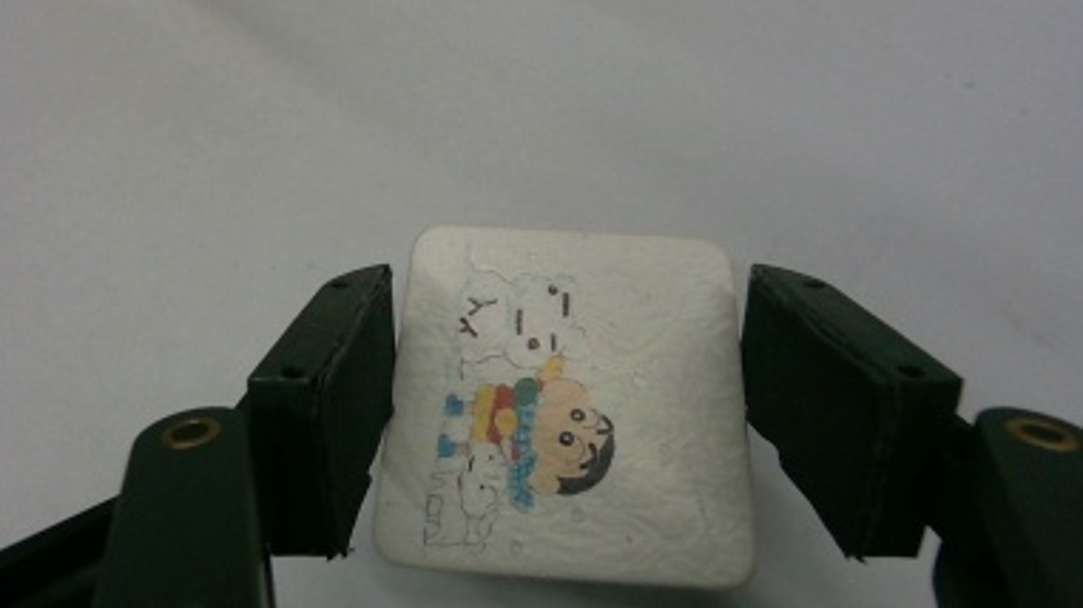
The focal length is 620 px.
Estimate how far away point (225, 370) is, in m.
0.13
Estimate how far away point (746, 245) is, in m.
0.14
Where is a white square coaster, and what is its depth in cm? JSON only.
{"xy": [578, 350], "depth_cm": 9.0}
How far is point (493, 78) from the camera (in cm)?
17.4
